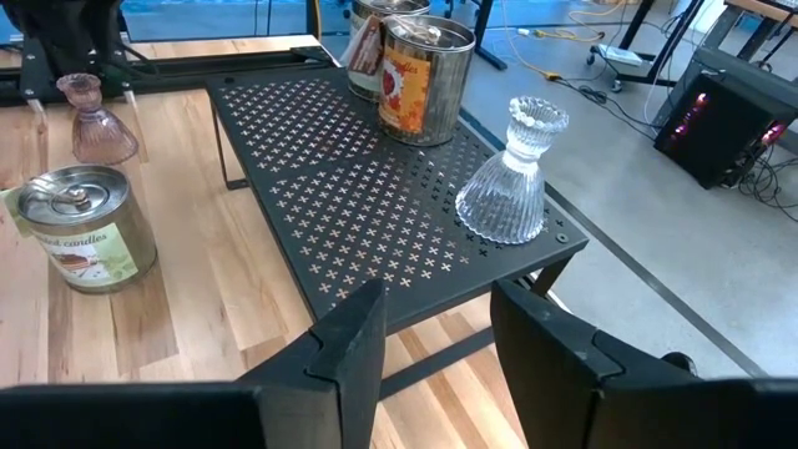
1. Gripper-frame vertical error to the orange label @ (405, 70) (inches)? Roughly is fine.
up 2
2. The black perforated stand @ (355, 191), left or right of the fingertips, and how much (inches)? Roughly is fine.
left 2
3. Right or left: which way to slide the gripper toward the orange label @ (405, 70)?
left
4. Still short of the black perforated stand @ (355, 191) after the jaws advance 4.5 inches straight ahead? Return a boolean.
true
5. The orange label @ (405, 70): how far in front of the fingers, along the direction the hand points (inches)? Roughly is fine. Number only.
10
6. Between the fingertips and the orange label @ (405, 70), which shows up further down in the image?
the fingertips
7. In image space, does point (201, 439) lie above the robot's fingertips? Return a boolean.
false
